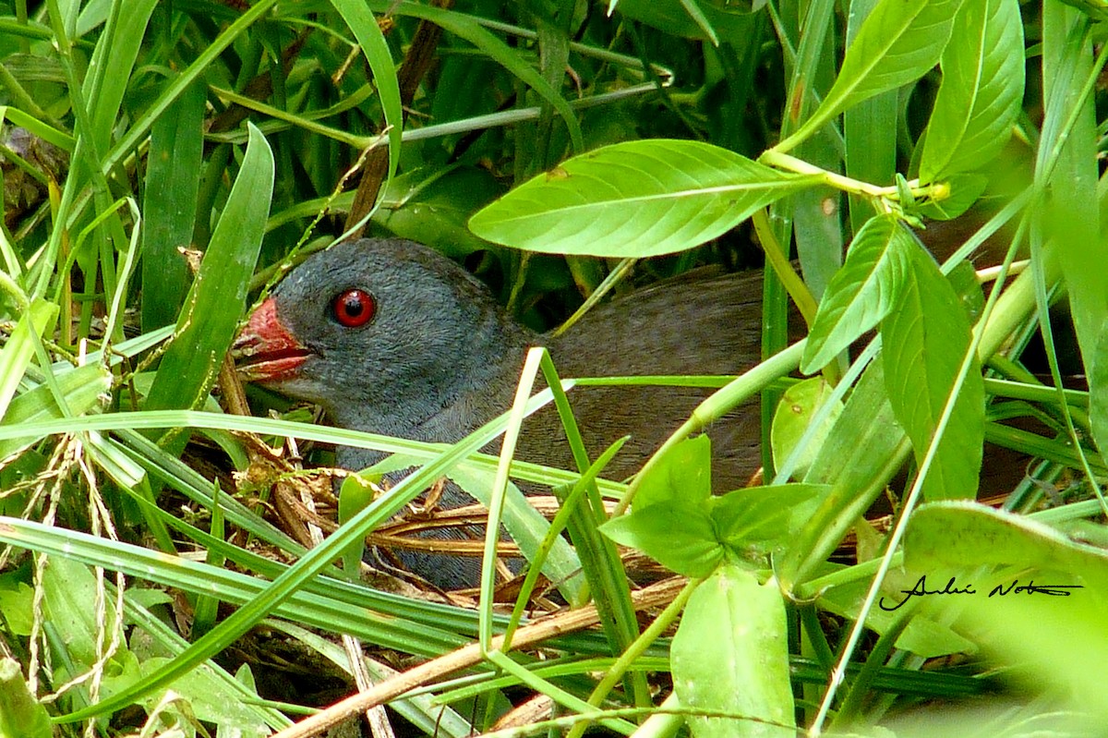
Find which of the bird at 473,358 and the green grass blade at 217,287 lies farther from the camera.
The more distant is the bird.
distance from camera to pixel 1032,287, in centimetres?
26.2cm, roughly.
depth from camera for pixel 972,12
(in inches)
Estimated at 9.3in.
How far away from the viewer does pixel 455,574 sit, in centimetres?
It's roughly 34.4cm from the lens.
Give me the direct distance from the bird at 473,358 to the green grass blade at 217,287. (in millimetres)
The distance is about 79mm.
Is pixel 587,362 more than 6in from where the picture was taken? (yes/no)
Yes
